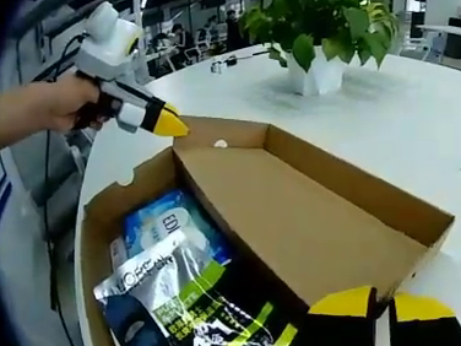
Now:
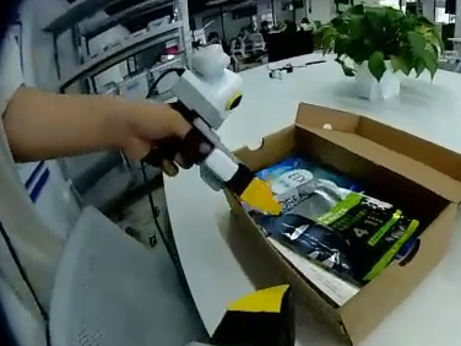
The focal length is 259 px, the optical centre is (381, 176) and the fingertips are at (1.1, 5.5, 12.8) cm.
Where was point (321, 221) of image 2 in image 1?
[160, 317]
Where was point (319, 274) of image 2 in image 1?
out of view
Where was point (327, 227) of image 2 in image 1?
[163, 330]
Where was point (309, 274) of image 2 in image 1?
out of view
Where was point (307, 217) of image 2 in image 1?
[146, 307]
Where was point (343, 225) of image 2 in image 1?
[184, 329]
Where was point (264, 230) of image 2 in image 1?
[107, 318]
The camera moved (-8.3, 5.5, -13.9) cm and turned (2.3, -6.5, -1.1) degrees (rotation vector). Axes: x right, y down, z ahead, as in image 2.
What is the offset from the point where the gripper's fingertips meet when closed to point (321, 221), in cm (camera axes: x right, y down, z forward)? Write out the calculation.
Match in image 1: (160, 317)
Lens distortion: too large to triangulate
Depth by eye ≈ 26.3 cm
Right of the camera ≈ -6.2 cm
Down from the camera ≈ 4.7 cm
From the fingertips = (right, down, depth) − fingertips = (-6.2, 4.7, 26.3) − (1.1, 5.5, 12.8) = (-7.3, -0.8, 13.5) cm
Between the fingers? no
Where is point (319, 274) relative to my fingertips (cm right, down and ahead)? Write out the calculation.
Match in image 1: out of view, so can't triangulate
Depth by eye ≈ 20.8 cm
Right of the camera ≈ -5.3 cm
Down from the camera ≈ 8.5 cm
From the fingertips = (right, down, depth) − fingertips = (-5.3, 8.5, 20.8) − (1.1, 5.5, 12.8) = (-6.4, 3.0, 8.0) cm
Between the fingers? no
